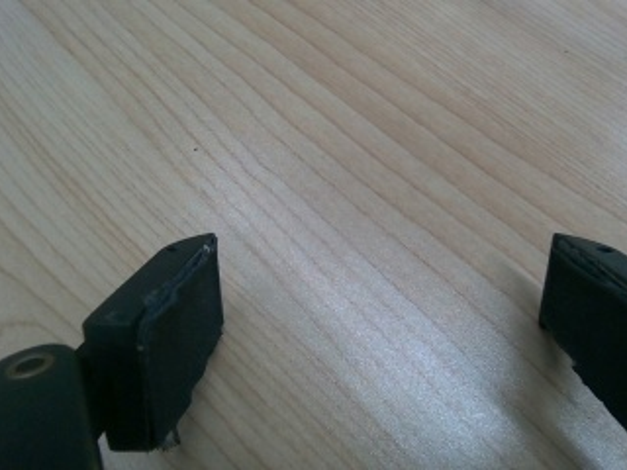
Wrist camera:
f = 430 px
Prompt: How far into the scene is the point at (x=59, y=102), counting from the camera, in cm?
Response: 14.6 cm

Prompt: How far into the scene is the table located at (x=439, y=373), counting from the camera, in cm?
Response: 9.5 cm

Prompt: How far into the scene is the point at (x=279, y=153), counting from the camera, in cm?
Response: 12.9 cm

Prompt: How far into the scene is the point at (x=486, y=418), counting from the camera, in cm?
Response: 9.0 cm

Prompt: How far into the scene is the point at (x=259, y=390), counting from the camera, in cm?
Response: 9.7 cm

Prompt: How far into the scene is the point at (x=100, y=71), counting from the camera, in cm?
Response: 15.3 cm

